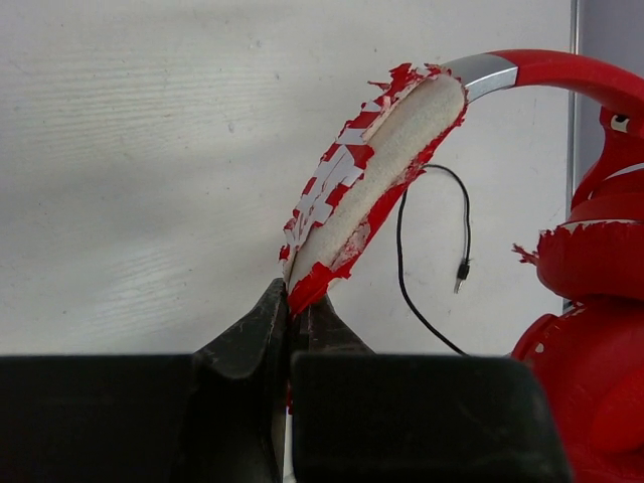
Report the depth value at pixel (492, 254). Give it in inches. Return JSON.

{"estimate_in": 15.5}

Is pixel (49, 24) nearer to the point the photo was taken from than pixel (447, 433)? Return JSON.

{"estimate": false}

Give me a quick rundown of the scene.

A pair of worn red headphones is at the right side of the frame, with the covering on the headband and ear pads peeling and pale foam showing. The dark gripper at the bottom is at the padded part of the headband. A black cable with a metal plug lies on the light surface.

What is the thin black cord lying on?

the pale, light-coloured surface

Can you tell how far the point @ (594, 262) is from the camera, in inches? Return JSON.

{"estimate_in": 5.5}

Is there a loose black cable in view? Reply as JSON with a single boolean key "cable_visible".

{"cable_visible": true}

